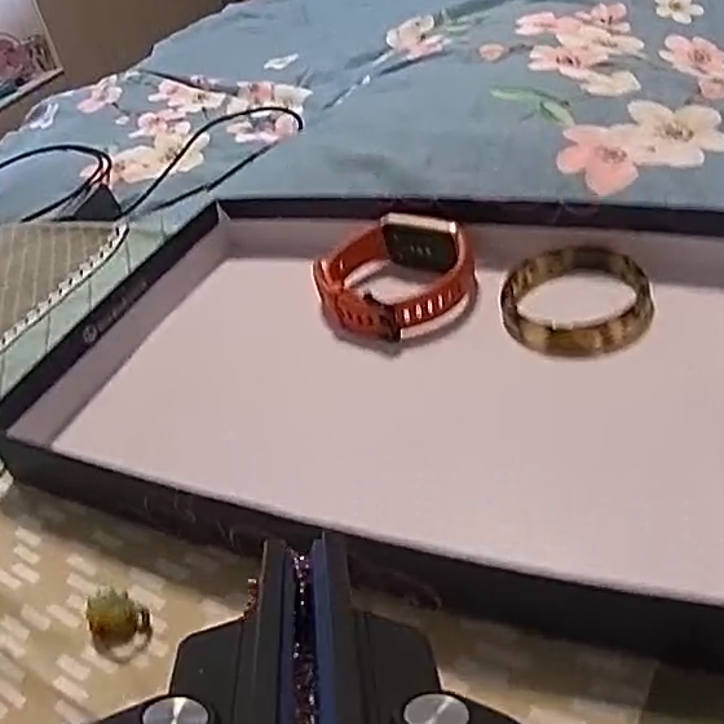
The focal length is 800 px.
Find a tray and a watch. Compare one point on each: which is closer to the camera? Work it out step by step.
Tray: at (623, 498), depth: about 23.1 cm
Watch: at (401, 241), depth: about 35.8 cm
Comparison: 23.1 < 35.8
Closer to the camera: tray
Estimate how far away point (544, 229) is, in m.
0.331
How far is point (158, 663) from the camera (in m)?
0.234
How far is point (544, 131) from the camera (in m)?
0.555
